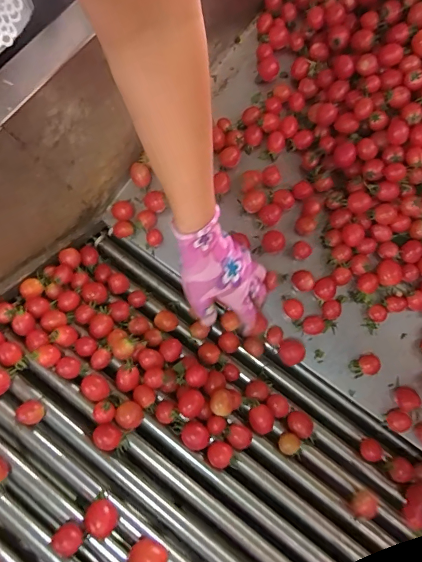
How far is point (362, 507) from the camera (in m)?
0.472
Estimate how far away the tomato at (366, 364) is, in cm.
53.7
